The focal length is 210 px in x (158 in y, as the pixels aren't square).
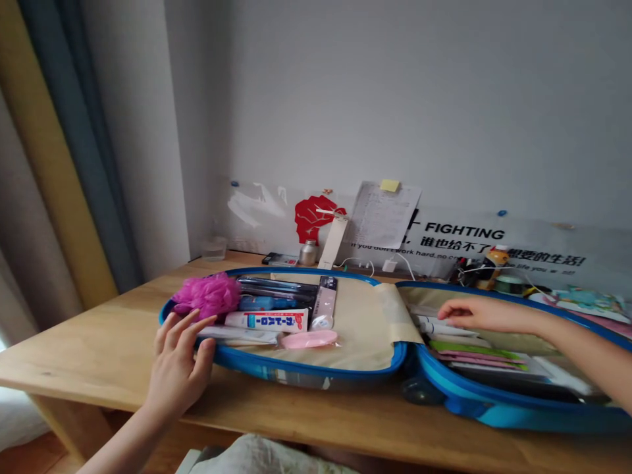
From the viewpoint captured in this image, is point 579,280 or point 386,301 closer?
point 386,301

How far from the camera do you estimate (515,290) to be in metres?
0.653

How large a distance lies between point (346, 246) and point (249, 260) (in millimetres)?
382

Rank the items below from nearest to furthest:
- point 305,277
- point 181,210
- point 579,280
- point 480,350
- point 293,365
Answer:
point 293,365, point 480,350, point 305,277, point 181,210, point 579,280

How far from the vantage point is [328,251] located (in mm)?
785

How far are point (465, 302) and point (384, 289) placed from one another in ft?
0.541

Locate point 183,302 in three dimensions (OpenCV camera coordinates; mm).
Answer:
(-235, 156, 377)

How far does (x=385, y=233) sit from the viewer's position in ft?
2.548

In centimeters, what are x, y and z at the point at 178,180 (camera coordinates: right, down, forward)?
(-39.2, -21.3, 61.6)

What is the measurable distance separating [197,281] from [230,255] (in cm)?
45.6

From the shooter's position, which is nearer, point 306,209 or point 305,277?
point 305,277

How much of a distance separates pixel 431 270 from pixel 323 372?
723 millimetres

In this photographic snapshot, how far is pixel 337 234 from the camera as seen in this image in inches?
30.09

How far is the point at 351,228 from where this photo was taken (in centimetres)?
80.2

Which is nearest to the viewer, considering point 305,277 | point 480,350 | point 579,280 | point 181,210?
point 480,350

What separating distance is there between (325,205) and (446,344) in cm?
60.7

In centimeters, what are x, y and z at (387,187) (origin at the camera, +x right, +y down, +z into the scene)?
(24.1, -22.2, 69.6)

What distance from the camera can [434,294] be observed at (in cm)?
53.6

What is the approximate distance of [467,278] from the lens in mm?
749

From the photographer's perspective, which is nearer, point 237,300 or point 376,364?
point 376,364

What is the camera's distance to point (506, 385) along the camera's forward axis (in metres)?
0.329

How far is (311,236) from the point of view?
2.706 ft

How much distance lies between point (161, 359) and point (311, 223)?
630 mm
